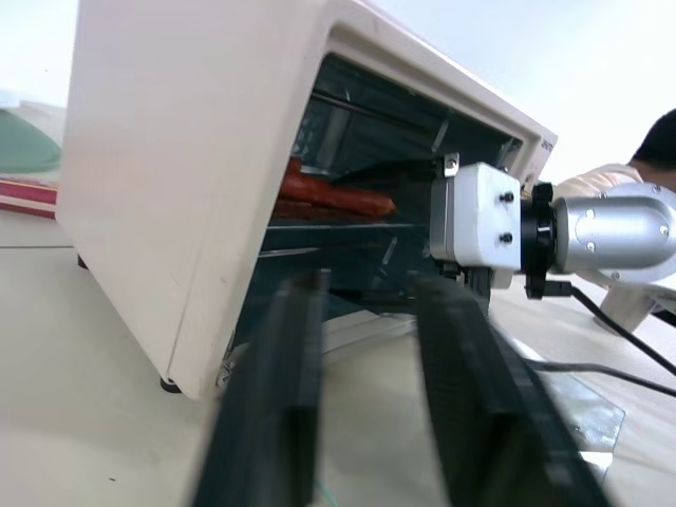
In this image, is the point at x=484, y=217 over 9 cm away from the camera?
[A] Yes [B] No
A
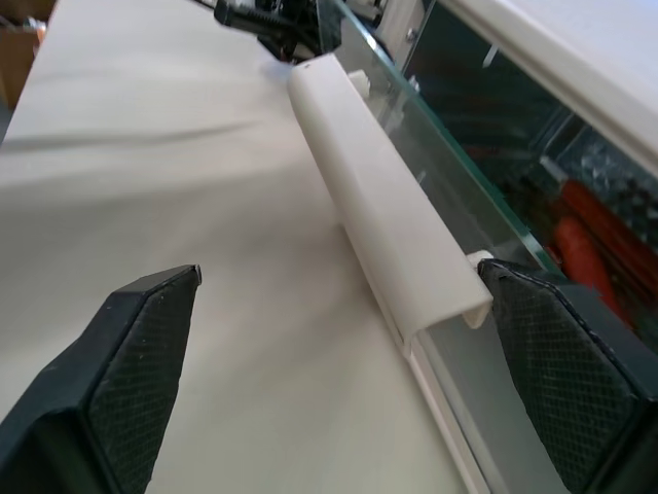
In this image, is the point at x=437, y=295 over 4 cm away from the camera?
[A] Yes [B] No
A
